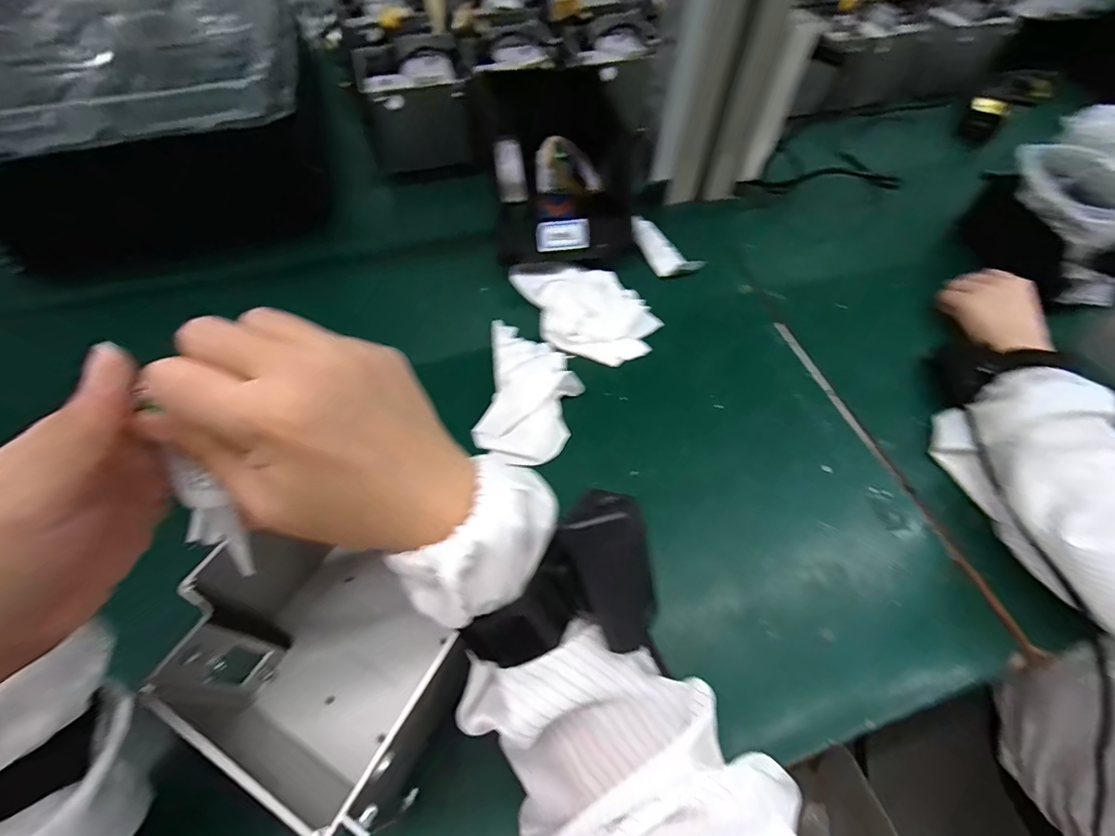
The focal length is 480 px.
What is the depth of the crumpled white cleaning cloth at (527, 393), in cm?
47.0
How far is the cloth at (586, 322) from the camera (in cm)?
53.1
